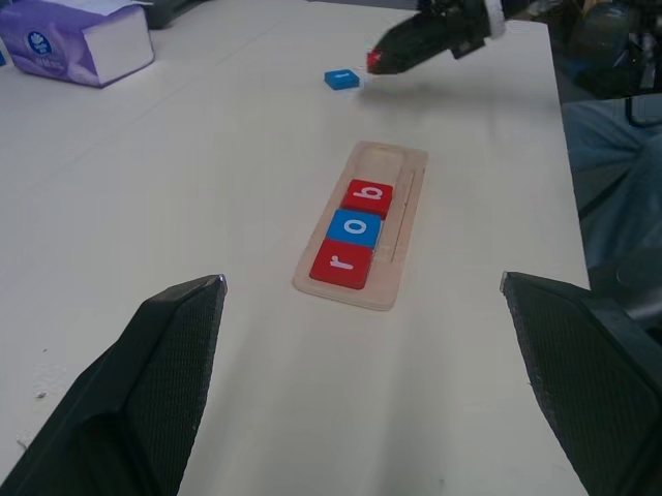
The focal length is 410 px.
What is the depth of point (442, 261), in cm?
22.4
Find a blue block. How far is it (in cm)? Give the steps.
Location: (357, 227)
Opposite edges: (331, 221), (378, 233)
Size in the image = √((378 - 331)² + (233 - 221)²) = 49 px
Physical size ≈ 2.8 cm
Depth = focal length · physical size / size in the image = 410 · 2.8 / 49 = 23.4 cm
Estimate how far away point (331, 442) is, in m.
0.15
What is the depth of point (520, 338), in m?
0.10
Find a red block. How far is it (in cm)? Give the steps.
Location: (341, 264)
Opposite edges: (317, 257), (368, 269)
Size in the image = √((368 - 317)² + (269 - 257)²) = 52 px
Physical size ≈ 2.8 cm
Depth = focal length · physical size / size in the image = 410 · 2.8 / 52 = 22.1 cm
